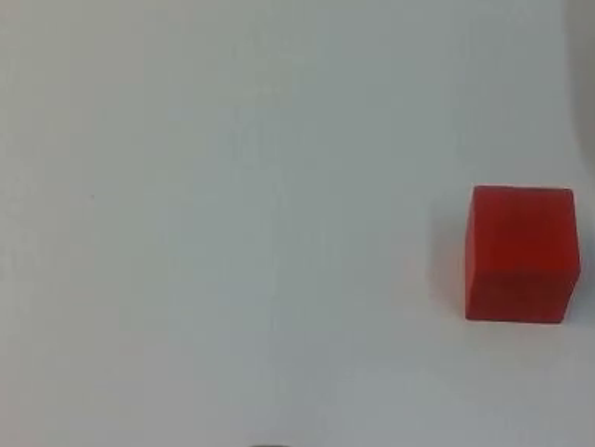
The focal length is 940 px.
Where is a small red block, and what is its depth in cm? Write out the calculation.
Location: (521, 243)
Edge pixels: (519, 320), (525, 189)
Size in the image = √((525 − 519)² + (320 − 189)²) = 131 px
Real size ≈ 6.5 cm
Depth = focal length × real size / size in the image = 940 × 6.5 / 131 = 46.6 cm
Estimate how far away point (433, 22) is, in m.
0.61
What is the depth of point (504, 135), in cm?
55.4
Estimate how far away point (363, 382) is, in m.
0.46
